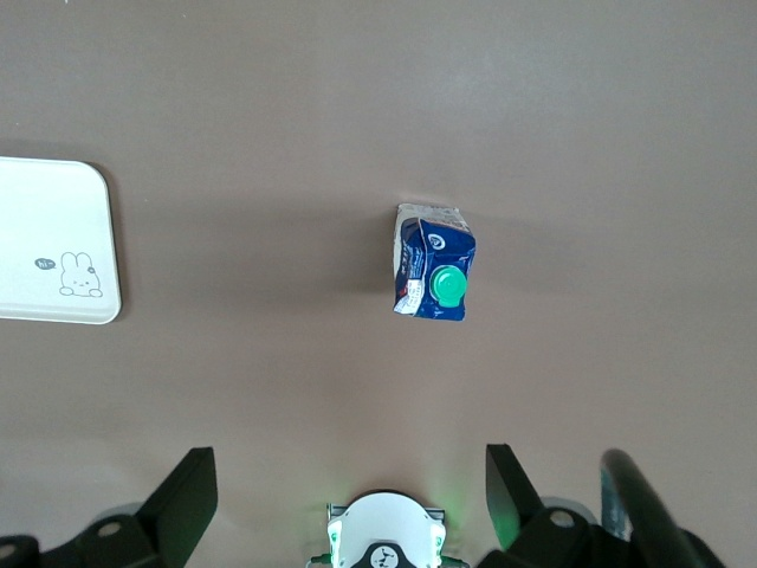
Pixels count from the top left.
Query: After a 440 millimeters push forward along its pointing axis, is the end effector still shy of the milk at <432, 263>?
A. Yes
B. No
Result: B.
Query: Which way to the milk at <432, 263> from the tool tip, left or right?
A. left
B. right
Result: B.
